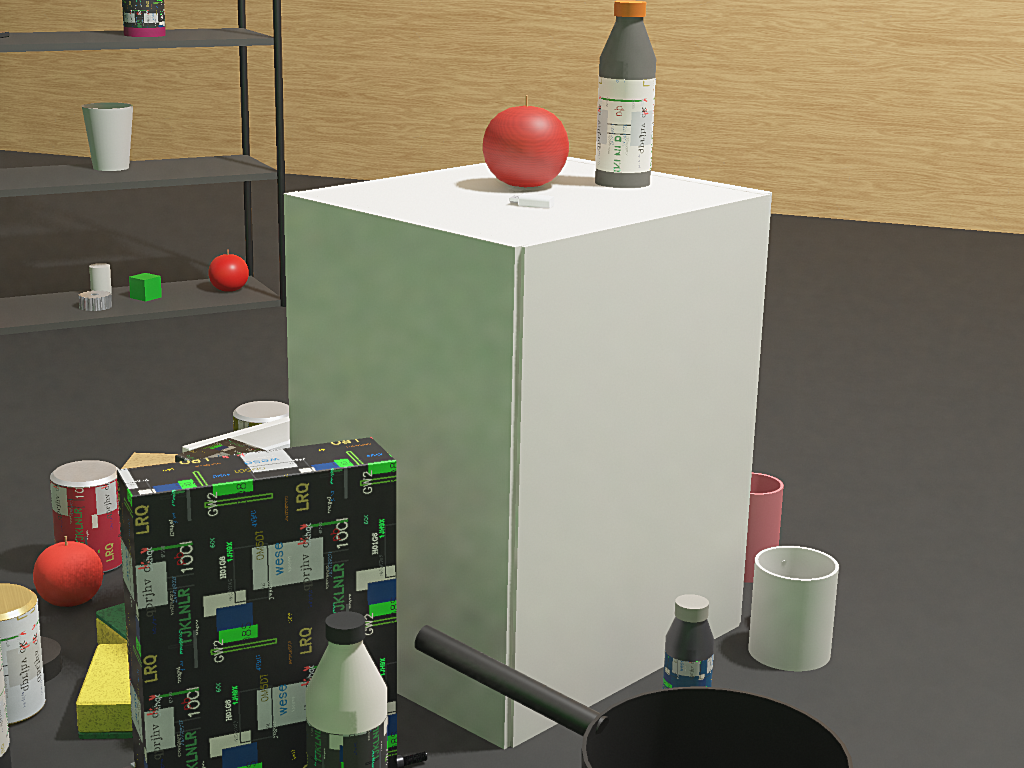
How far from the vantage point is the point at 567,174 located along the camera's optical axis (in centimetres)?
154.7

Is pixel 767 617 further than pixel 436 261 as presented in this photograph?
Yes

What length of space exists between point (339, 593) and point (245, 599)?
0.075 metres

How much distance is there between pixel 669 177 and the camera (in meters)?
1.540

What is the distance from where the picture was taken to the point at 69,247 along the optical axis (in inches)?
125.21

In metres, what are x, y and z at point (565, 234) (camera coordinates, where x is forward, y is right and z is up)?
(1.280, 0.044, 0.123)

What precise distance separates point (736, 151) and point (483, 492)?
97.80 inches

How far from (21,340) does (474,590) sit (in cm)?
143.7

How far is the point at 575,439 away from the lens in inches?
52.62

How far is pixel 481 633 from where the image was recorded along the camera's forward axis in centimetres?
135.7

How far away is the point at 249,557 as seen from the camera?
45.88 inches

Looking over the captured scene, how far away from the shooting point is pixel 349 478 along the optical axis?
1.181 metres

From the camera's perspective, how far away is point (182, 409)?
2225mm

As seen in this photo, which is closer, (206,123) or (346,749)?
(346,749)

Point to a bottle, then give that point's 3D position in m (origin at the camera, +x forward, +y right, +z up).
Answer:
(689,645), at (1.377, 0.158, -0.232)

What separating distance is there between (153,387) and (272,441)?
2.081ft

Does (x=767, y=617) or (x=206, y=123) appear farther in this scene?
(x=206, y=123)

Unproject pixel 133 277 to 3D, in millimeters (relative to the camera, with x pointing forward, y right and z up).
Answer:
(2747, -670, 189)
